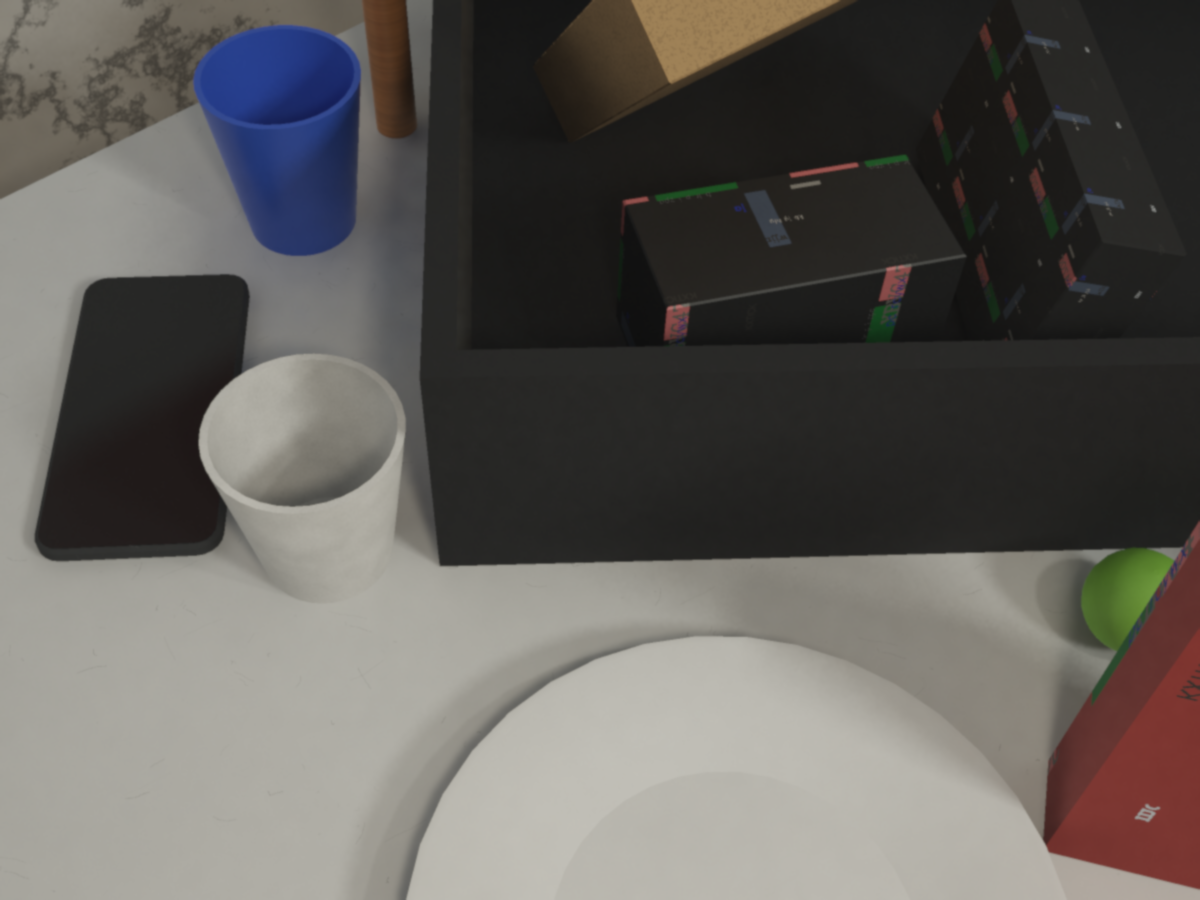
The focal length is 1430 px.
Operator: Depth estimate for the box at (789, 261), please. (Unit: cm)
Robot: Around 59.8 cm.
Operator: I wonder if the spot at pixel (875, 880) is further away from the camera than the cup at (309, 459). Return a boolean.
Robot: False
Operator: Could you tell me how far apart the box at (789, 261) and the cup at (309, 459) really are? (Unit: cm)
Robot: Around 21.6 cm.
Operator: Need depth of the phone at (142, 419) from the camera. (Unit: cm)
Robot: Around 62.4 cm.
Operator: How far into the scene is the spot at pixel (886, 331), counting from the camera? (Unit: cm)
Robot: Around 63.0 cm.
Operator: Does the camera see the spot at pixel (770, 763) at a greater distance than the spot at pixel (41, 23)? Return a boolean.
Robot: False
